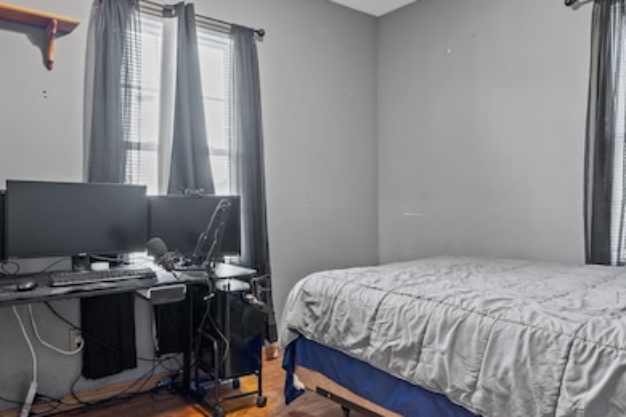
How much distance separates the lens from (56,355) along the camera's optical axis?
2.72 meters

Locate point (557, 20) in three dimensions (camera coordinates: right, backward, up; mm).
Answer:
(1605, -3149, 1234)

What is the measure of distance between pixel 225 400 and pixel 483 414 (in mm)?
1603

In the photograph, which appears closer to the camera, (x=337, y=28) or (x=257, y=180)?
(x=257, y=180)

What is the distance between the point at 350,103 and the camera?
4.23 m

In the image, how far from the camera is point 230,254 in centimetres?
312

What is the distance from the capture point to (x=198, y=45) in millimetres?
3295

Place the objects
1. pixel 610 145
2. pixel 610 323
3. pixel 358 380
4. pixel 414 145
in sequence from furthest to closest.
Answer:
pixel 414 145
pixel 610 145
pixel 358 380
pixel 610 323

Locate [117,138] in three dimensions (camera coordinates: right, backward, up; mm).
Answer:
(-1120, -2855, 403)

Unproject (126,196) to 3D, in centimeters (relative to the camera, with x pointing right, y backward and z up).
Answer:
(-103, -274, 7)

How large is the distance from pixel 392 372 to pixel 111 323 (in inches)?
67.2

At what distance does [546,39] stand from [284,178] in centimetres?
207

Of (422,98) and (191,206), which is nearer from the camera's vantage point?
(191,206)

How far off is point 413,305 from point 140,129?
2.03 m

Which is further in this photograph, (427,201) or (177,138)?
(427,201)

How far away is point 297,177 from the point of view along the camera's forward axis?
12.7 feet

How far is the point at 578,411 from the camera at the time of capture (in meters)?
1.38

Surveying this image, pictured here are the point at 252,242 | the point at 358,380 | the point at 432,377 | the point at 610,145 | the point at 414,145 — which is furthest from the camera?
the point at 414,145

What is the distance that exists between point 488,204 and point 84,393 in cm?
290

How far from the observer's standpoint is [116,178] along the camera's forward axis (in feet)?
9.30

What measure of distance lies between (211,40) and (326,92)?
1055 mm

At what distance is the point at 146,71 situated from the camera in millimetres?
3105

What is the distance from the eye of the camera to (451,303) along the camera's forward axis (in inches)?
73.5
